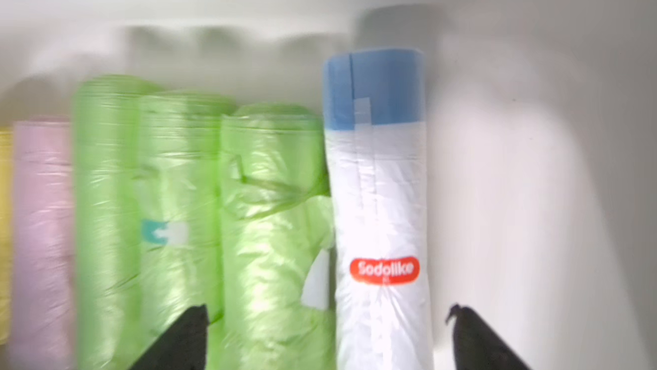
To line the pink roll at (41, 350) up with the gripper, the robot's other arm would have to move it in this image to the right.
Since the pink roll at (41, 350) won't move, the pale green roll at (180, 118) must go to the left in the image to meet it.
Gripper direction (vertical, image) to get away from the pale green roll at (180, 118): down.
